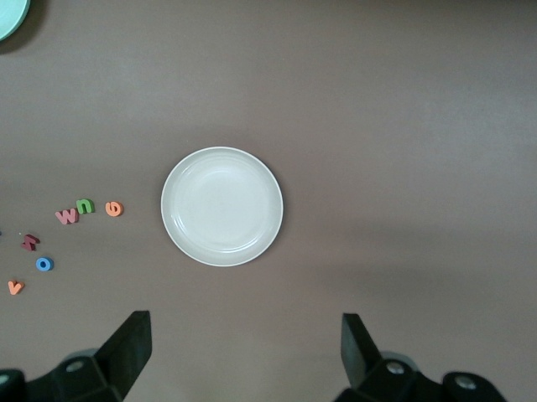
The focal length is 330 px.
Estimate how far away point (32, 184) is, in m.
0.551
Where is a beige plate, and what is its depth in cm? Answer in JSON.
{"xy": [222, 207], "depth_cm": 54.8}
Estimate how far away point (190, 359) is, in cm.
60.7
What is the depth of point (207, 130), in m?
0.531
